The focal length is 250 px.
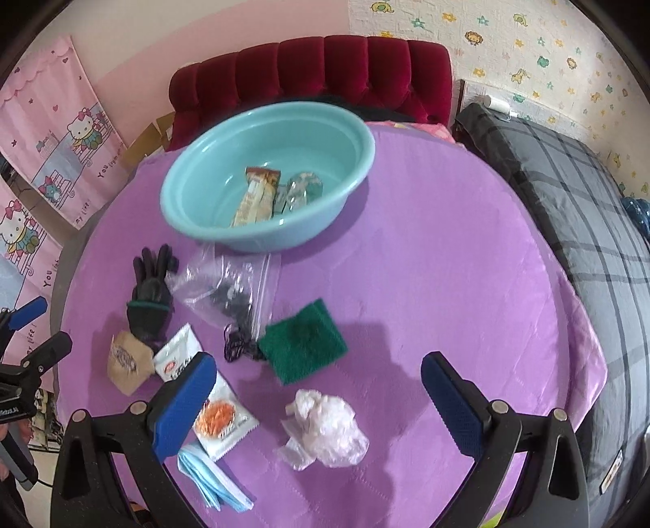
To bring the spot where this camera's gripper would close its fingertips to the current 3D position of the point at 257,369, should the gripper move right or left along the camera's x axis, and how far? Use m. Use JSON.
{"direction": "left", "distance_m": 0.067}

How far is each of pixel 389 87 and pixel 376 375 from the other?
1035 millimetres

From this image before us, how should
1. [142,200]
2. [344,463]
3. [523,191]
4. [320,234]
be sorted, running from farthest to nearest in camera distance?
[523,191]
[142,200]
[320,234]
[344,463]

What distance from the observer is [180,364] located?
23.2 cm

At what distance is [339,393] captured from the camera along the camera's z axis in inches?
8.75

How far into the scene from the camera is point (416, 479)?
17.1 centimetres

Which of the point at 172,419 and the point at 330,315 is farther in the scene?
the point at 330,315

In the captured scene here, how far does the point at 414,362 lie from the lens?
8.81 inches

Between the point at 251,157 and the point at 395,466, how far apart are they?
458 mm

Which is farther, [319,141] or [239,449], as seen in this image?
[319,141]

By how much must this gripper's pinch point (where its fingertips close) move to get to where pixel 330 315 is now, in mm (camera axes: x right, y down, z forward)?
(9, -1, 130)

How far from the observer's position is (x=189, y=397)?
8.1 cm

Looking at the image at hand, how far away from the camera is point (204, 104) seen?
81.1 centimetres

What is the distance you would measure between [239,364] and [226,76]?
3.638ft

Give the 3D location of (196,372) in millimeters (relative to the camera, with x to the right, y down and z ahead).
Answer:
(-52, 38, 90)

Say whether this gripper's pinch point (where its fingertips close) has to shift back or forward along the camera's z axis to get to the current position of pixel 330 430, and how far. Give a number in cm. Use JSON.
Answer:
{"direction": "forward", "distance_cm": 4.2}

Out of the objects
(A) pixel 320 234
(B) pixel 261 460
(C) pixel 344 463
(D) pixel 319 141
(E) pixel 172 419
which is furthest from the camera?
(D) pixel 319 141

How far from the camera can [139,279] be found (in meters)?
0.274

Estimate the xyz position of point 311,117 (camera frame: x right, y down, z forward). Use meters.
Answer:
(-0.013, -0.248, 0.318)

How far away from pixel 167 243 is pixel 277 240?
8.34 inches

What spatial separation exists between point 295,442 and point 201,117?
1219 millimetres

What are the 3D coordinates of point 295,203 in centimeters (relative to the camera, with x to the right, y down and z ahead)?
(-3.0, -9.4, 29.1)

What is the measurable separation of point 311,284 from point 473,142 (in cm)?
113.8

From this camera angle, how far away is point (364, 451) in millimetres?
181

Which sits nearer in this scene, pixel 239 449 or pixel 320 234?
pixel 239 449

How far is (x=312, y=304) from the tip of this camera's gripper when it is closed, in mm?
122

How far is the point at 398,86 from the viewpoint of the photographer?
73.7 centimetres
